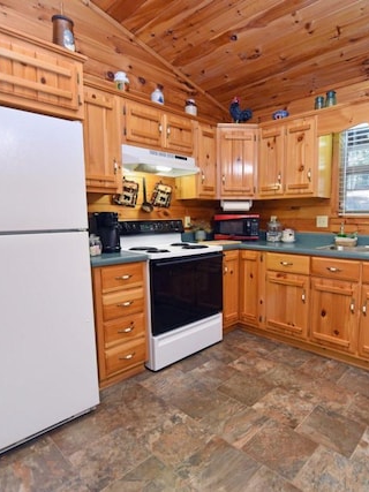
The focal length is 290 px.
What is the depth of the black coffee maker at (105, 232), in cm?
233.0
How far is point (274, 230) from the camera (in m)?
3.28
